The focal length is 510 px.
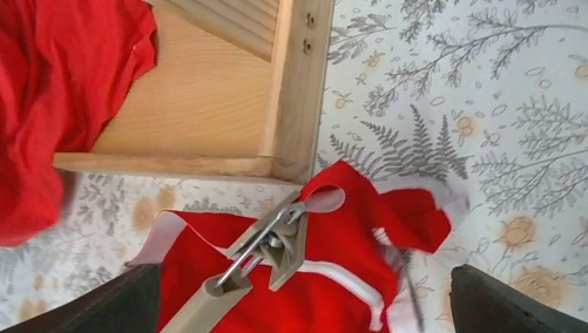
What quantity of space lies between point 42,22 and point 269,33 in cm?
36.8

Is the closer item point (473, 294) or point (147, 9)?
point (473, 294)

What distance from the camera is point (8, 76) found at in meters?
0.612

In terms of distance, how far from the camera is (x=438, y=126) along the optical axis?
367mm

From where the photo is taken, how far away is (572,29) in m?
0.324

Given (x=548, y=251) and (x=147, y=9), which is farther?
(x=147, y=9)

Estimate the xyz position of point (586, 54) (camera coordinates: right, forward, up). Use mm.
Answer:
(181, 316, 69)

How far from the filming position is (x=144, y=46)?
57.0 centimetres

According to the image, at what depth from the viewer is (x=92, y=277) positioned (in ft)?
1.973

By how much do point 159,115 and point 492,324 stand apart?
1.621 ft

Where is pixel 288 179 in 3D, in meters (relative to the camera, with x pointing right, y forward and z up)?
(-0.004, 0.403, -0.011)

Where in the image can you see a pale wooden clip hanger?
[197,326]

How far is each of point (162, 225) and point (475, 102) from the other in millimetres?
224

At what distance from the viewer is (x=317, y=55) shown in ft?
1.397

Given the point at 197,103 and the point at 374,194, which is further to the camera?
the point at 197,103

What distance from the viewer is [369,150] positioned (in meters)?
0.399

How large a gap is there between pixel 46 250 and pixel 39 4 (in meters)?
0.308

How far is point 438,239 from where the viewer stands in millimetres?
328
